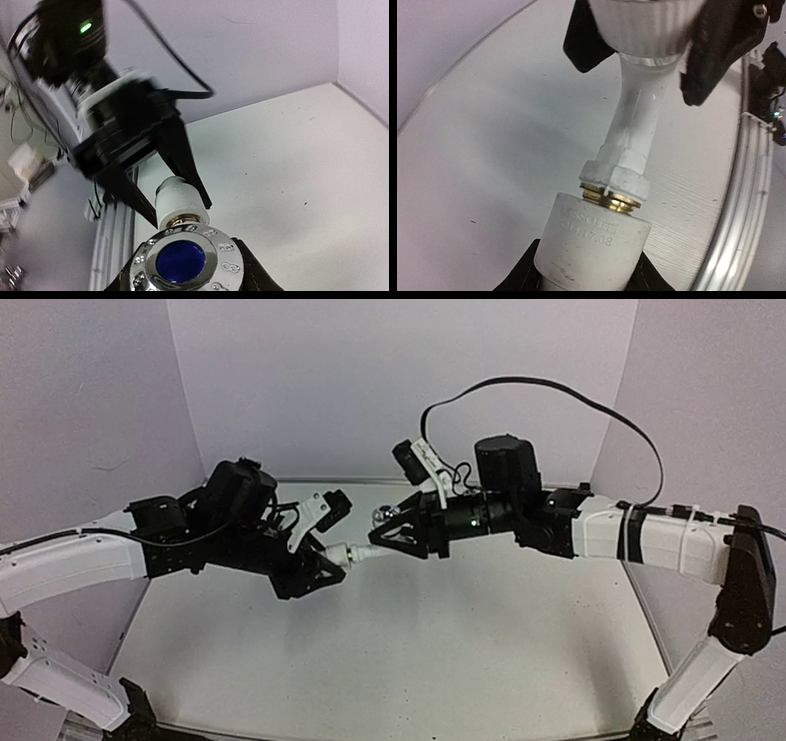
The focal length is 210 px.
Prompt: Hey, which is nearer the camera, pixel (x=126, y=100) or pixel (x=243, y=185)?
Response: pixel (x=126, y=100)

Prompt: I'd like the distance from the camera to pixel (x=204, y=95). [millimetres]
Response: 640

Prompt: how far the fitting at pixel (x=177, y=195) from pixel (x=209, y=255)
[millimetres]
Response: 79

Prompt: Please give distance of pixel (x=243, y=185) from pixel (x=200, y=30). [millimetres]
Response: 417

